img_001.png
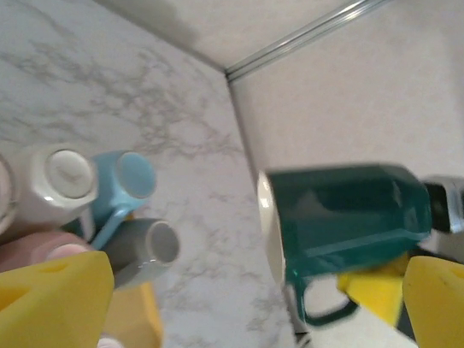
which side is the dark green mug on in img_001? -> right
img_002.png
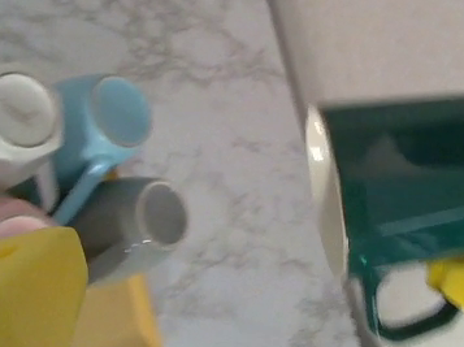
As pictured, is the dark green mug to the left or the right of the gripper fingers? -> right
